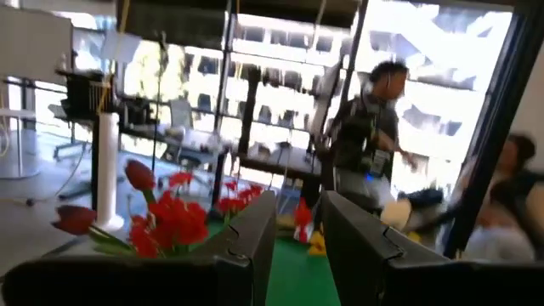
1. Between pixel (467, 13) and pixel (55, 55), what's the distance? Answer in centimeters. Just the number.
478
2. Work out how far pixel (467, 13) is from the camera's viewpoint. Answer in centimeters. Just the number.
292
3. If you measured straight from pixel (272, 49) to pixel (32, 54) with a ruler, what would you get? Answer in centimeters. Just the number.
294
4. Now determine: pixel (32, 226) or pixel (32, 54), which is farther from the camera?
pixel (32, 54)
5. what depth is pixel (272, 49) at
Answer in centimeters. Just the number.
332
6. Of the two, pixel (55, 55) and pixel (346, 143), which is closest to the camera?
pixel (346, 143)
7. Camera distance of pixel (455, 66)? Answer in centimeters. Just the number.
305
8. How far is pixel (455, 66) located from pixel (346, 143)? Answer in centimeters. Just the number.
320
